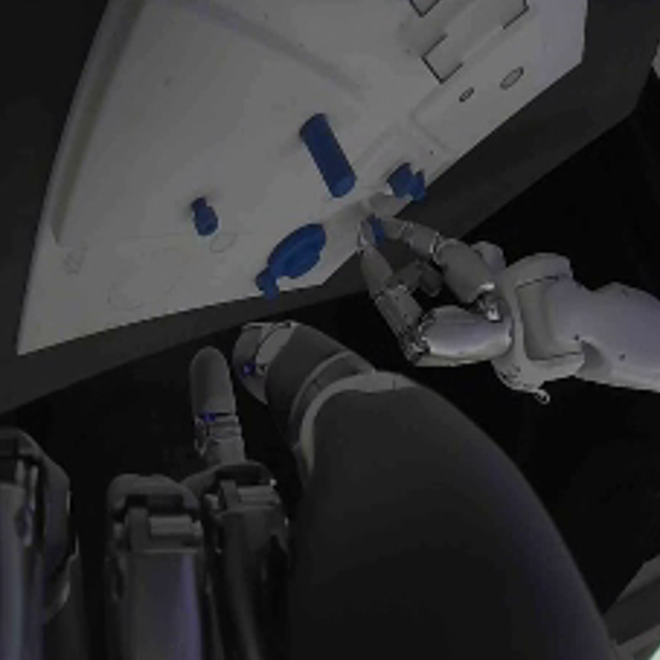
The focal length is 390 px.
Tell me the distance from the viewpoint to pixel (370,100).
A) 15.4 inches B) 9.6 inches
B
the camera and pixel (56,42) less than 9 inches apart?
A) Yes B) No
A
between pixel (45,91) and pixel (18,248) which is further from camera
A) pixel (45,91) B) pixel (18,248)
B
Report the depth value at pixel (42,103).
A) 7.1 inches B) 4.6 inches
B
distance from camera to pixel (100,303)?
A) 9.3 inches B) 4.5 inches C) 13.5 inches D) 6.5 inches
A
Distance of pixel (341,126) from the lens?
A) 18.2 inches B) 9.0 inches C) 4.4 inches
B
